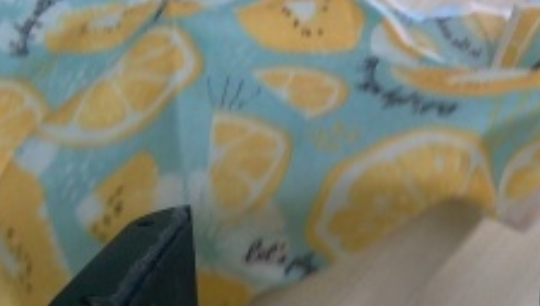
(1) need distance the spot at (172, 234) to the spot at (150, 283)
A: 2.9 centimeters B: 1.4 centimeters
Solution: B
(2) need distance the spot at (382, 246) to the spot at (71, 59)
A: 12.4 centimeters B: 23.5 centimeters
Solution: A
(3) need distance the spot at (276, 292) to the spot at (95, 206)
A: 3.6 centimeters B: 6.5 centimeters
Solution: B
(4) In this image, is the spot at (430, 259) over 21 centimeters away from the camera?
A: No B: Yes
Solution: A
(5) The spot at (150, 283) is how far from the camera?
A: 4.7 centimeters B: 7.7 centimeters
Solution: B
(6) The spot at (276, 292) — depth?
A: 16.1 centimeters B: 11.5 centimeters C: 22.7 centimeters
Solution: A
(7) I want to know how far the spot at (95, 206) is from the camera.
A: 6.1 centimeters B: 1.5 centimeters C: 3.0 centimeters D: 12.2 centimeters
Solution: D
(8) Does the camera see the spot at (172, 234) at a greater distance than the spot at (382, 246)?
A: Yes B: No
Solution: B
